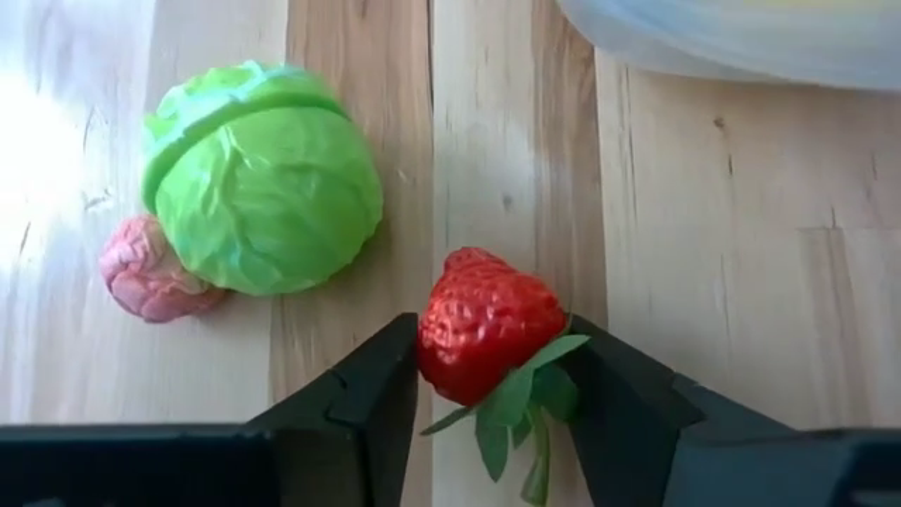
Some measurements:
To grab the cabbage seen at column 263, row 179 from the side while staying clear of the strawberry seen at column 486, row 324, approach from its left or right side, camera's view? left
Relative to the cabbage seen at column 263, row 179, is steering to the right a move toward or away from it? away from
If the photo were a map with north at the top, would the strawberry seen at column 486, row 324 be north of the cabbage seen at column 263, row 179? no
